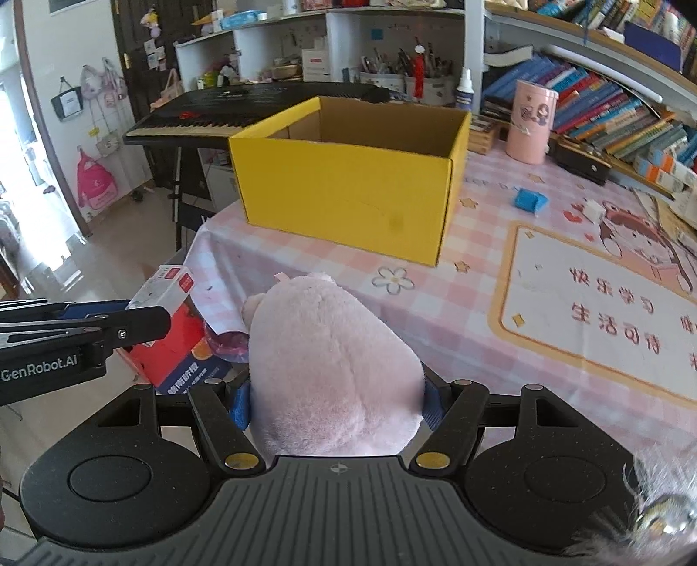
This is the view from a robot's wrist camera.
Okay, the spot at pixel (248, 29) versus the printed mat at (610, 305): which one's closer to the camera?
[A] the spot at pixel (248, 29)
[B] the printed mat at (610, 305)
[B]
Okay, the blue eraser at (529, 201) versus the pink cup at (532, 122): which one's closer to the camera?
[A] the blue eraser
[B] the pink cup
[A]
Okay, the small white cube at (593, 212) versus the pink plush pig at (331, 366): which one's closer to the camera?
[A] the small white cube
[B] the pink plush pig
[B]
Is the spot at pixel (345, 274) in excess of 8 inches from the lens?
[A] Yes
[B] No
[A]
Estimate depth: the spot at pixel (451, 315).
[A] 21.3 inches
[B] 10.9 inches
[B]
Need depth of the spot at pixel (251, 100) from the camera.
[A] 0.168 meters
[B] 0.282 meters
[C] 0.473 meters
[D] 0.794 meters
[D]
